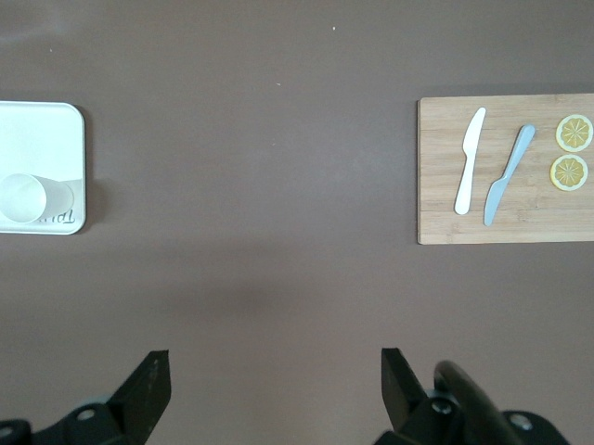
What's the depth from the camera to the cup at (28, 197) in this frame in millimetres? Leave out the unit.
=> 592
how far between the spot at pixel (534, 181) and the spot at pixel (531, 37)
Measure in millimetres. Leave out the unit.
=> 234
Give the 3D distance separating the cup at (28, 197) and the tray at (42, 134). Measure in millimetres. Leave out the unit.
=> 107
